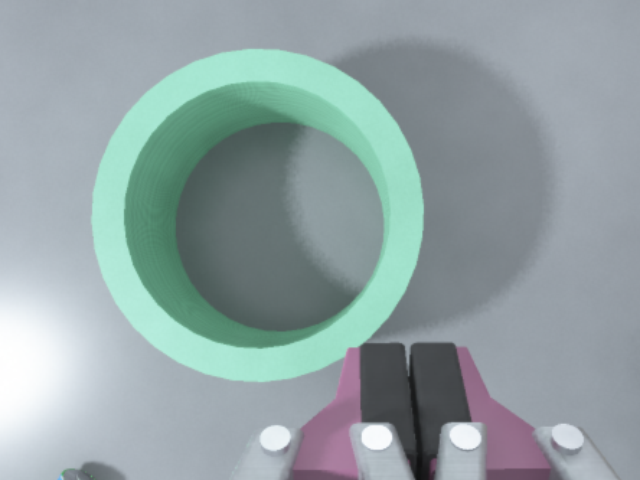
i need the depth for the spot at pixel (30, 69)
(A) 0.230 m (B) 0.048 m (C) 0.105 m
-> (A) 0.230 m
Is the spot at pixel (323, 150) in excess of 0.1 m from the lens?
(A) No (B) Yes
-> (B) Yes
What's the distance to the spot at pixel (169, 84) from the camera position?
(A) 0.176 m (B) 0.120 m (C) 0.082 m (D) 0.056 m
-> (A) 0.176 m
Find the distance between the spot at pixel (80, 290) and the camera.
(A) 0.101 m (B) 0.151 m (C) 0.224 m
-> (C) 0.224 m
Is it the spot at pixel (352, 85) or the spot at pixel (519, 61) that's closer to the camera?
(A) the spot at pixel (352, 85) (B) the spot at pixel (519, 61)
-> (A) the spot at pixel (352, 85)
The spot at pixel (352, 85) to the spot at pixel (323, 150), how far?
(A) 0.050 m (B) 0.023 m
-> (A) 0.050 m
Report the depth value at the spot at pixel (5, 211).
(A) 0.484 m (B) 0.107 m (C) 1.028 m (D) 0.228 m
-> (D) 0.228 m
